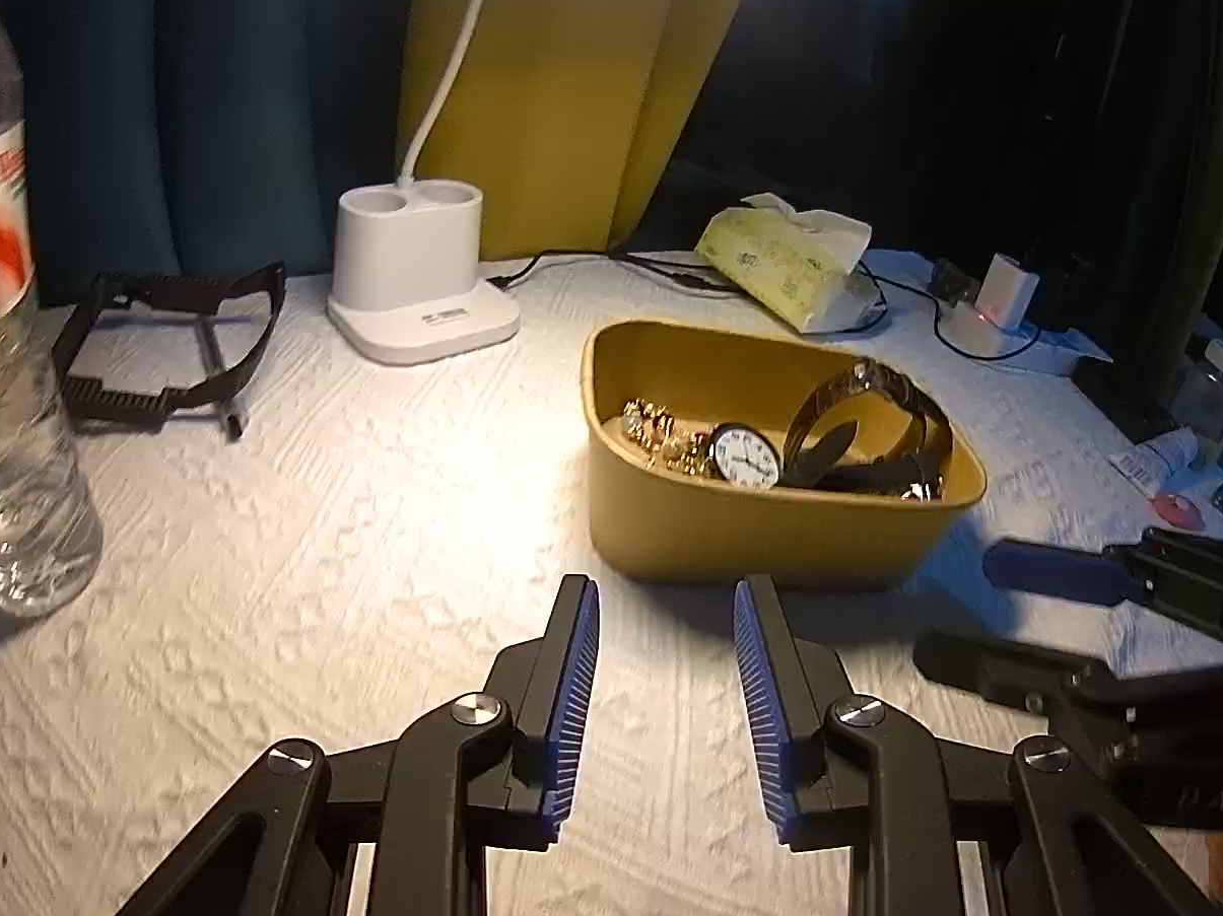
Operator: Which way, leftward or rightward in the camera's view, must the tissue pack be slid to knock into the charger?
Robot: rightward
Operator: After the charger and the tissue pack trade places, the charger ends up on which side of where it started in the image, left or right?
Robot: left
